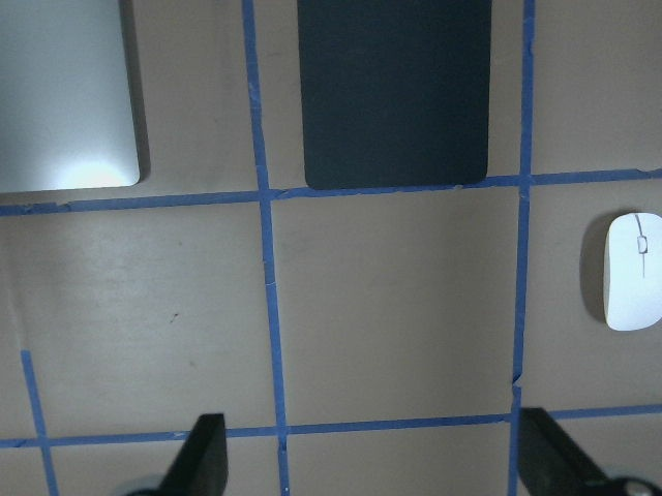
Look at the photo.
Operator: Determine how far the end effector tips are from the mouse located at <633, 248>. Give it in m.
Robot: Approx. 0.377 meters
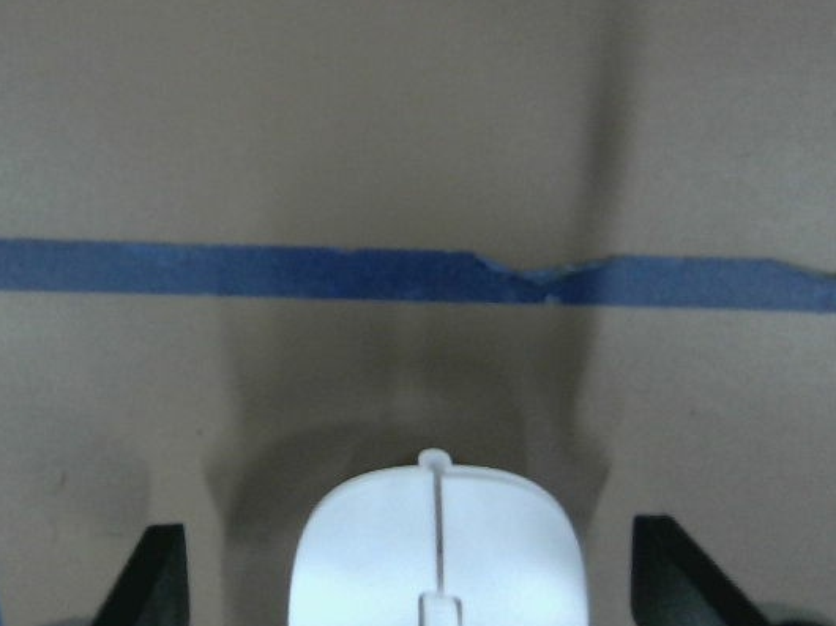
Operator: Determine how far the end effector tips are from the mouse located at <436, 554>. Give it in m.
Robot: Approx. 0.029 meters
